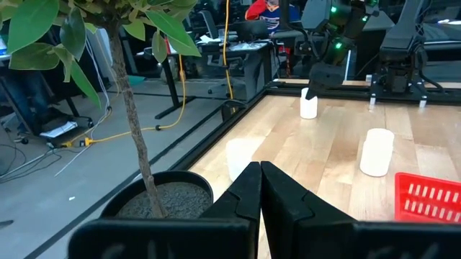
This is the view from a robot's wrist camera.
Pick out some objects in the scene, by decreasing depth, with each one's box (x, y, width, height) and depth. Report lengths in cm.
black office chair: [200, 10, 45, 84], 280.9 cm
black desk: [144, 41, 128, 78], 194.2 cm
white cup: [300, 88, 18, 31], 55.9 cm
white cup: [225, 138, 39, 43], 37.4 cm
white cup: [359, 129, 35, 48], 34.8 cm
red plastic basket: [395, 173, 66, 51], 28.9 cm
potted plant: [0, 0, 212, 217], 27.5 cm

